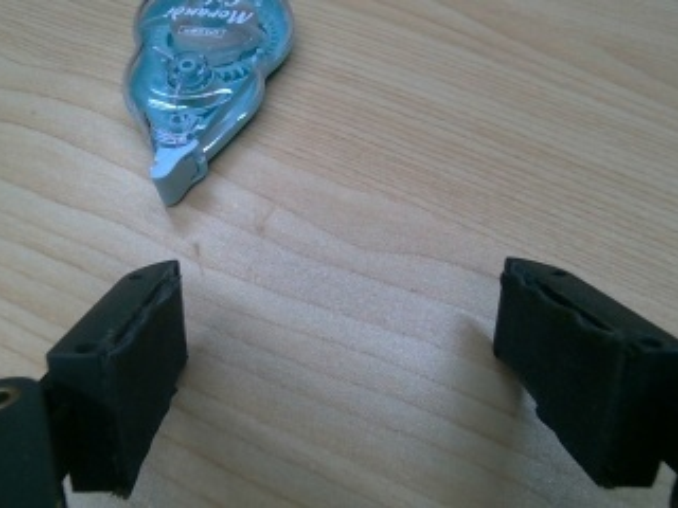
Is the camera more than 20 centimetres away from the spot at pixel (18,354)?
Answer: No.
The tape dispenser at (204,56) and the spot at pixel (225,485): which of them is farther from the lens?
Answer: The tape dispenser at (204,56).
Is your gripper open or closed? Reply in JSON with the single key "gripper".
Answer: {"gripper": "open"}
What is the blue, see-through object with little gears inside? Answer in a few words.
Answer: A correction tape dispenser
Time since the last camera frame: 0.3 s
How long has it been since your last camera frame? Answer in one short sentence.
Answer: It has been 0.3 s since the last camera frame.
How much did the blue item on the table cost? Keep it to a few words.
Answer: Can't tell from the photo
